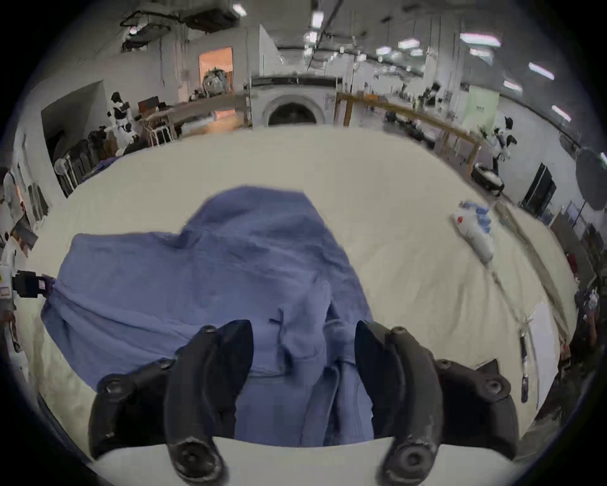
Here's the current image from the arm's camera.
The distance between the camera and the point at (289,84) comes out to 86.9 cm.
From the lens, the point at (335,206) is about 29.9 cm away.
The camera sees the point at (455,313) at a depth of 17.1 cm.
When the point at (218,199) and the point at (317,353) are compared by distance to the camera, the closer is the point at (317,353).
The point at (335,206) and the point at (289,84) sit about 112.9 cm from each other.
